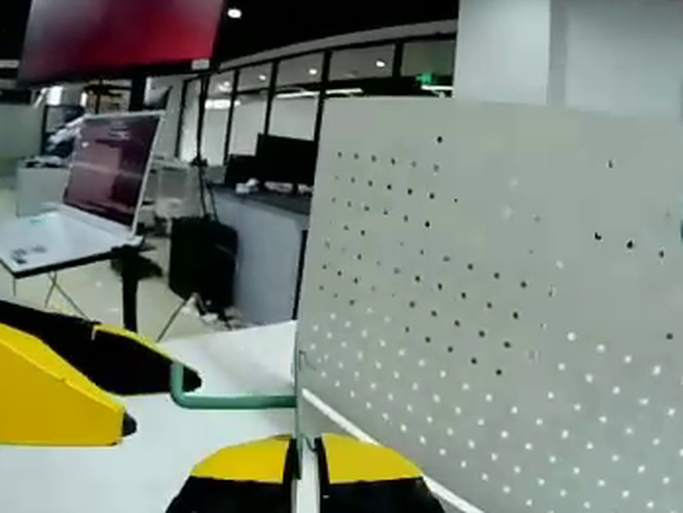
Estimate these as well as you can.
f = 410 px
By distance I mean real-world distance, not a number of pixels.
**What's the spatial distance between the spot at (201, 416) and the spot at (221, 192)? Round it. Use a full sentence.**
The Euclidean distance from the spot at (201, 416) to the spot at (221, 192) measures 250 cm.

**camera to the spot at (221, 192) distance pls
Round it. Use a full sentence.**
In camera coordinates, the spot at (221, 192) has a depth of 276 cm.

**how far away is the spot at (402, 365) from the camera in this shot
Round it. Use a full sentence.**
In camera coordinates, the spot at (402, 365) has a depth of 40 cm.

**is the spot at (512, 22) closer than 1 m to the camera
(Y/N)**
N

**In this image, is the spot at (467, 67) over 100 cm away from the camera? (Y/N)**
Y

